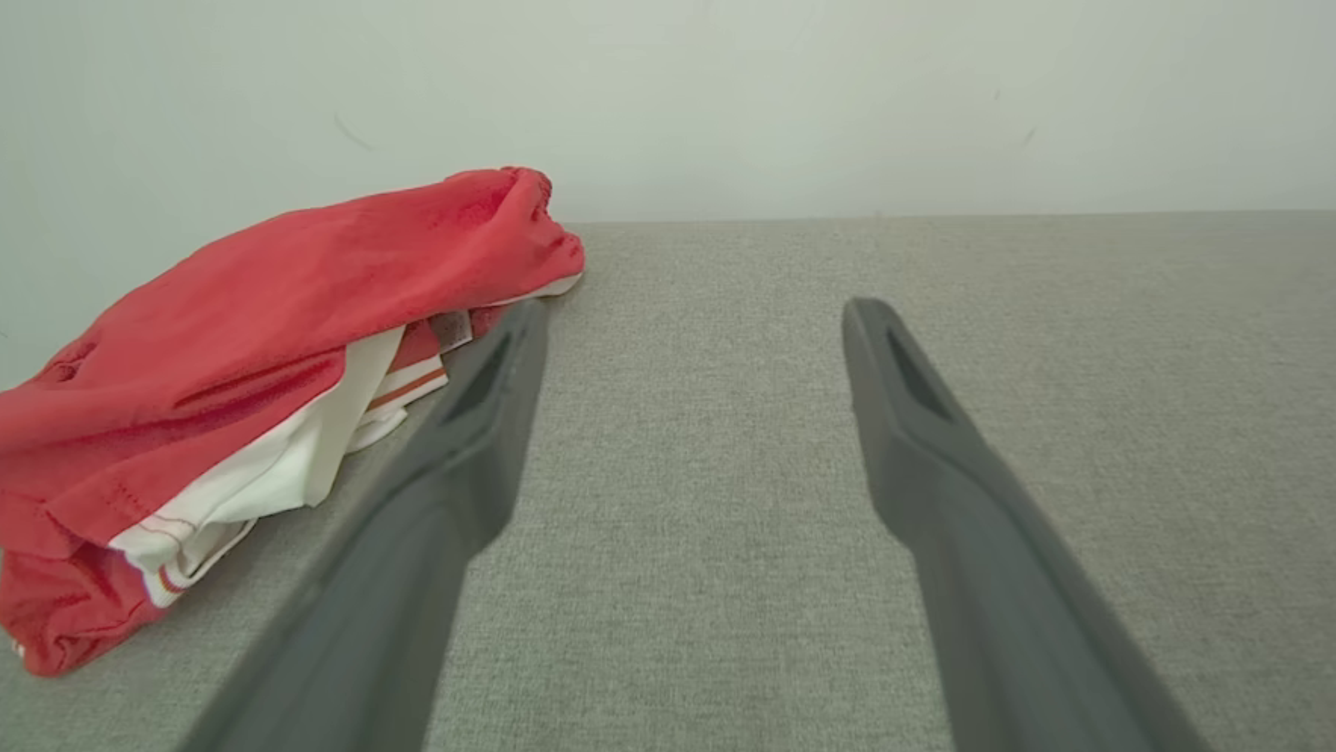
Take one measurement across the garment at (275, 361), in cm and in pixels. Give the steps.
Real size: about 26.7 cm
Edge pixels: (4, 552), (542, 175)
Size in the image = sqrt((542 - 4)^2 + (552 - 175)^2) = 657 px
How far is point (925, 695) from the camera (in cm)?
21.7
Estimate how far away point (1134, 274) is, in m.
0.401
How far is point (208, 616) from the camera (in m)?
0.250
